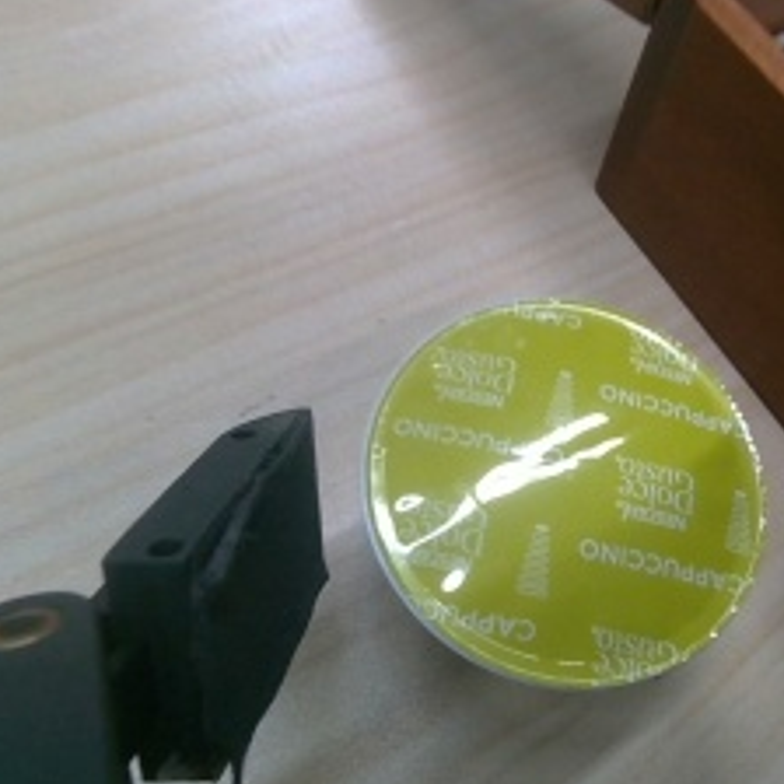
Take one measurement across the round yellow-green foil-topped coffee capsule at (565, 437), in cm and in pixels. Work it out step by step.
True size ≈ 5.1 cm
Endpoints: (565, 302), (565, 687)
Apparent size = 687 - 302 = 385 px
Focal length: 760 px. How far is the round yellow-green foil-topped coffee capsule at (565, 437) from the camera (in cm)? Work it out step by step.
Depth = focal length × true size / apparent size = 760 × 5.1 / 385 = 10.1 cm
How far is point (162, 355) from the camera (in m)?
0.136
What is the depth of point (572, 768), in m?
0.117
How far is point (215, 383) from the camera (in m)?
0.135
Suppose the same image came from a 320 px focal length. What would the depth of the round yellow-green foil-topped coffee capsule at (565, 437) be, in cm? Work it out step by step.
Depth = focal length × true size / apparent size = 320 × 5.1 / 385 = 4.2 cm
